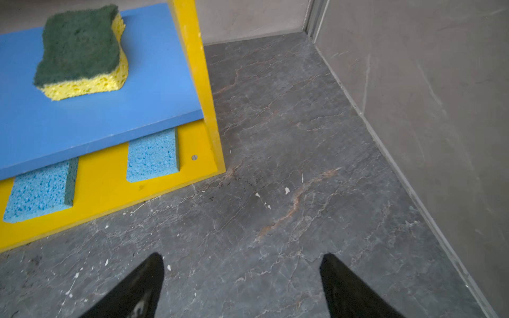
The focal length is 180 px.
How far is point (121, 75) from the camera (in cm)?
17.7
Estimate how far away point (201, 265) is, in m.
0.238
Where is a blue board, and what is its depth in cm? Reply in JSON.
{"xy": [50, 131], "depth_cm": 15.6}
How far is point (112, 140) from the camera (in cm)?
15.8
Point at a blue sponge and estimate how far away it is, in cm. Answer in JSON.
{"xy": [152, 157], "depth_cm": 27.7}
